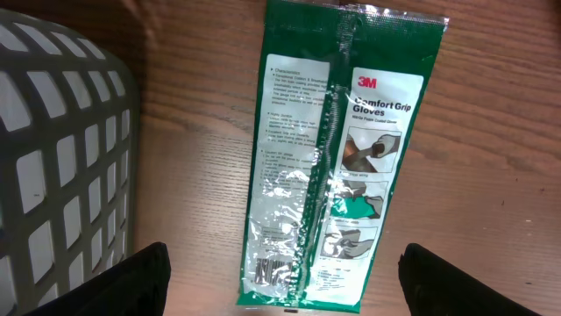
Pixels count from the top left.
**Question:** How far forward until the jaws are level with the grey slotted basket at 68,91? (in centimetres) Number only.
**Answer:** 6.4

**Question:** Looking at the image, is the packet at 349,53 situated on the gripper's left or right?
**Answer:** right

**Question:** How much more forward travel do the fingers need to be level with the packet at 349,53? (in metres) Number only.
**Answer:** 0.168

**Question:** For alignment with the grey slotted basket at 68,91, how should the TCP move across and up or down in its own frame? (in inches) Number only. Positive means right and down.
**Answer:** -4.0, -1.6

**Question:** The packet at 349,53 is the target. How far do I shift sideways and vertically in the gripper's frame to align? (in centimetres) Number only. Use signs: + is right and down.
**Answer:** 5.4, -4.7

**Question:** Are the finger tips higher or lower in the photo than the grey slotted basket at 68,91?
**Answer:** lower

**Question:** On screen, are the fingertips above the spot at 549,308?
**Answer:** yes

